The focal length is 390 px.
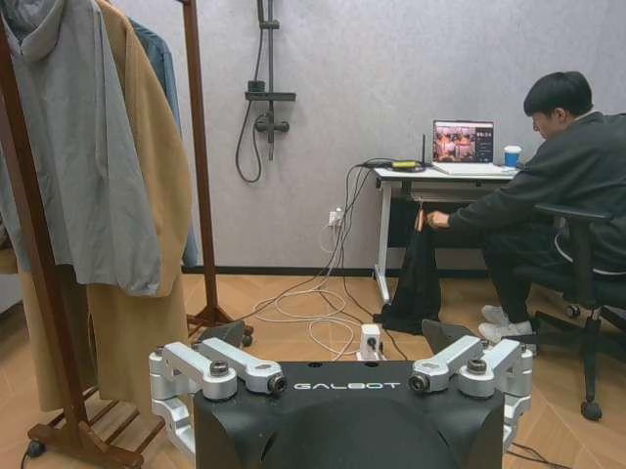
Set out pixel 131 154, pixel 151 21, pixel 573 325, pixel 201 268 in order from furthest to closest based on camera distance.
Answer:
pixel 201 268 > pixel 151 21 > pixel 573 325 > pixel 131 154

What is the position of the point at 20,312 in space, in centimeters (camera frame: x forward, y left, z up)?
(203.2, 157.6, -38.8)

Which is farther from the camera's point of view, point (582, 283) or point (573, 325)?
point (573, 325)

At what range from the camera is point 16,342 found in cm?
177.3

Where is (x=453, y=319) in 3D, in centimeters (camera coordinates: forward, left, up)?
(200.7, -72.2, -41.5)

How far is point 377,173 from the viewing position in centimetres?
192.3

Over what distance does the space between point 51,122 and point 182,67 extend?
148.2 centimetres

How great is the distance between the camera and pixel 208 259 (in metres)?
1.674

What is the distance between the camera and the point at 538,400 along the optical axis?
1.418 meters

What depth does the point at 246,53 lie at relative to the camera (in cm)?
213.8

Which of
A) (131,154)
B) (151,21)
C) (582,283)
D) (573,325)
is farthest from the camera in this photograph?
(151,21)

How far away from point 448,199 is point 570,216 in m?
0.690

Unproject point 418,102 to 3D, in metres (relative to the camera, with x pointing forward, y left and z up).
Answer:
(2.218, -0.594, 0.796)

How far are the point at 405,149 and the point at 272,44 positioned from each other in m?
0.955

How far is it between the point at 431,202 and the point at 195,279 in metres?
1.513

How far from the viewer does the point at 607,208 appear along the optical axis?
4.355ft

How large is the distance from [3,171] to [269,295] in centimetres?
150.9

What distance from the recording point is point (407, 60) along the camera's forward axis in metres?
2.151

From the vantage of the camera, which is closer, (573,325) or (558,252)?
(558,252)

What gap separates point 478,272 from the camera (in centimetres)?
251.0

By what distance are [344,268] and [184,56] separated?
1.576 meters

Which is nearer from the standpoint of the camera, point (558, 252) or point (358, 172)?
point (558, 252)

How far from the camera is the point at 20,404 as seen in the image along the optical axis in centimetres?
140.1
